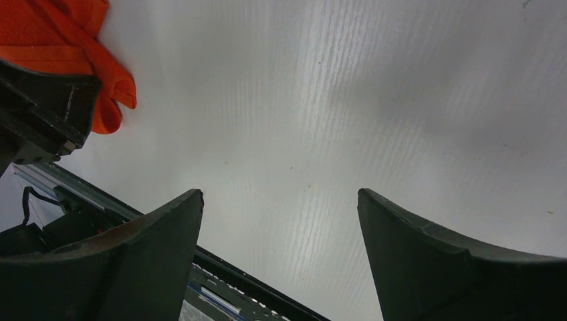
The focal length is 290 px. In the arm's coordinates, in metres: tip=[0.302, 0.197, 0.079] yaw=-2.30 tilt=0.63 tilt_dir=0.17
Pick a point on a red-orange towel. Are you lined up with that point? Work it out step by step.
Red-orange towel: at (50, 28)
Spot straight below the gripper: (330, 141)
Offset right in the picture ≈ -0.270 m
Offset up in the picture ≈ 0.065 m
Picture right, in the arm's axes = (cos(yaw), sin(yaw)) = (cos(-2.30), sin(-2.30)) = (-0.666, -0.746)
Picture up, in the arm's axes = (-sin(yaw), cos(yaw)) = (0.746, -0.666)
Move = offset right * picture right + offset up * picture up = -0.270 * (-0.666, -0.746) + 0.065 * (0.746, -0.666) = (0.228, 0.158) m
Target = tip + move = (0.302, 0.197) + (0.228, 0.158) = (0.530, 0.355) m
Distance to move = sqrt(0.228^2 + 0.158^2) = 0.277 m
Lined up (within 0.02 m)? 0.277 >= 0.02, so no
